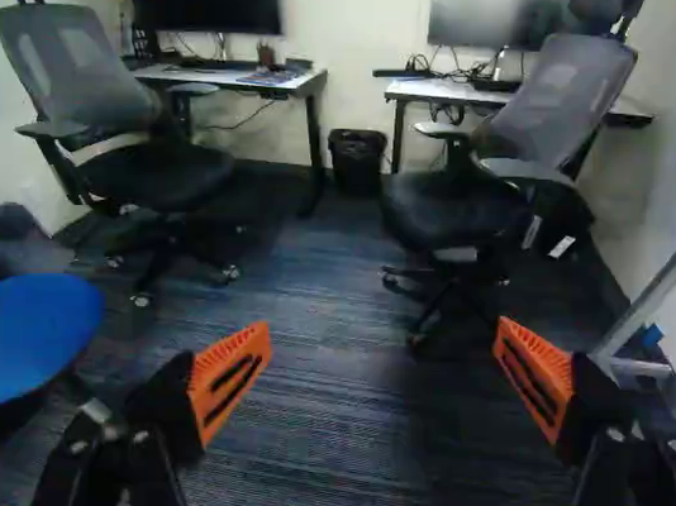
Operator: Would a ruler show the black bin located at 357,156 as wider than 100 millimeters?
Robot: yes
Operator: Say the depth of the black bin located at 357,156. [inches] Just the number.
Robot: 76.1
